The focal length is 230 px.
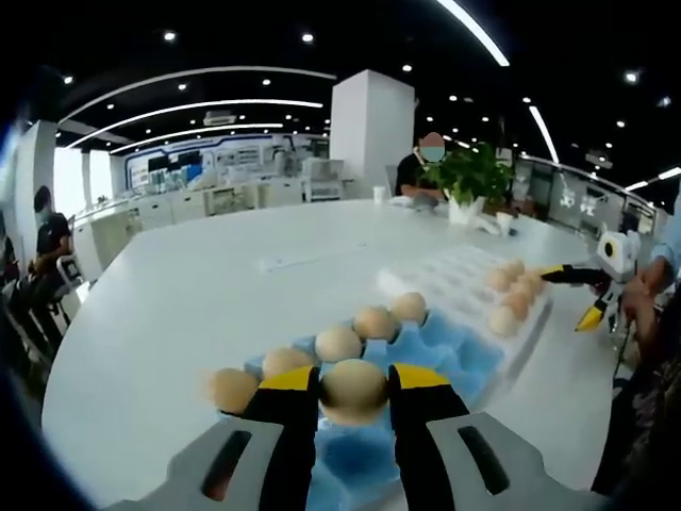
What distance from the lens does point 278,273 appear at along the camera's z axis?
0.40 meters

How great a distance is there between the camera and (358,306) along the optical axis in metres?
0.32

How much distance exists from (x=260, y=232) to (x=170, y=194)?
7.291ft

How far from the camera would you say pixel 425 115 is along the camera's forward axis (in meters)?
4.20

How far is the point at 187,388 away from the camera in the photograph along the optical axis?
157mm

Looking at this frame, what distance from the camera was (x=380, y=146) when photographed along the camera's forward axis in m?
3.12

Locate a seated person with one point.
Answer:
[418, 167]

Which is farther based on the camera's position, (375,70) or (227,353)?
(375,70)

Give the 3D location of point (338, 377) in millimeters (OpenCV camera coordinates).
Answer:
(-5, 56, 100)

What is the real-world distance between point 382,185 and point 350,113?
52.52 inches

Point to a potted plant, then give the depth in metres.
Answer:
(471, 176), 0.653 metres

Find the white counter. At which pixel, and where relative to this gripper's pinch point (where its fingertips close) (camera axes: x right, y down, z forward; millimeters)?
[202, 287], offset (-247, -5, 204)

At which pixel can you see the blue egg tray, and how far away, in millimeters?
(452, 343), 201 millimeters

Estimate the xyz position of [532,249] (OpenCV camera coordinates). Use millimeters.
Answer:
(652, -41, 603)

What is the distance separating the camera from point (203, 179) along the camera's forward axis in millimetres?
2097

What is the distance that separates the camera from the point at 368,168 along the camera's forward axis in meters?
3.16

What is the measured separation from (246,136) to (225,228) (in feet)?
21.06

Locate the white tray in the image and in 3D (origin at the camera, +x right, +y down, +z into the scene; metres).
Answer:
(447, 268), at (0.170, 0.013, 0.362)

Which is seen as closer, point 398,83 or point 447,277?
point 447,277

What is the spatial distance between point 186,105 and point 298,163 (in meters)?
3.42

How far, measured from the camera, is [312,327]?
0.882 ft
